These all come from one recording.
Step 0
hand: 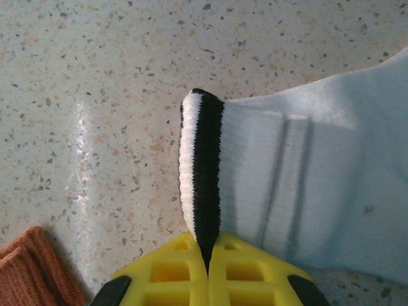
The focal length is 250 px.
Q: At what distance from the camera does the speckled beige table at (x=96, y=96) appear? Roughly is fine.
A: 12 centimeters
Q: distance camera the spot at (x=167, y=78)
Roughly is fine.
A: 12 centimeters
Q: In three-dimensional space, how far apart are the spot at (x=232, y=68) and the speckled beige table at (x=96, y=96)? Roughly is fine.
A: 7 centimeters
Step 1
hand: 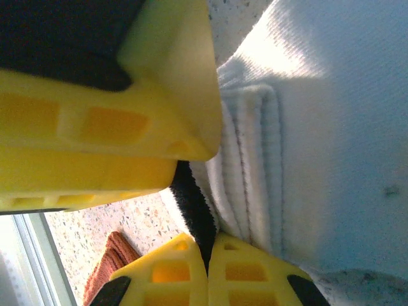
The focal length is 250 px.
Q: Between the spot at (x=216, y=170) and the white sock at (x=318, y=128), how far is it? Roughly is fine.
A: 3 centimeters
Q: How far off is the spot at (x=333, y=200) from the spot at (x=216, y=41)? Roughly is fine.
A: 7 centimeters
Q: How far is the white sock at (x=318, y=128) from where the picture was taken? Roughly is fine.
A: 8 centimeters
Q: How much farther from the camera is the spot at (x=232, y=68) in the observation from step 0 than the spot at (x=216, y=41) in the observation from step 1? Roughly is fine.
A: 3 centimeters
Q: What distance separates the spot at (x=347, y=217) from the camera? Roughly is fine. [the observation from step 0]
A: 10 centimeters
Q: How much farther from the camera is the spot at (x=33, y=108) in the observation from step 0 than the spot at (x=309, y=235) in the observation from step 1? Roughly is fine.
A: 4 centimeters
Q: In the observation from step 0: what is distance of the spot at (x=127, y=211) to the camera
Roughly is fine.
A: 11 centimeters
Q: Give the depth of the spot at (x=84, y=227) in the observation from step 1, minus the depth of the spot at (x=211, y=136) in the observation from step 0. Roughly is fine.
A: 9 centimeters
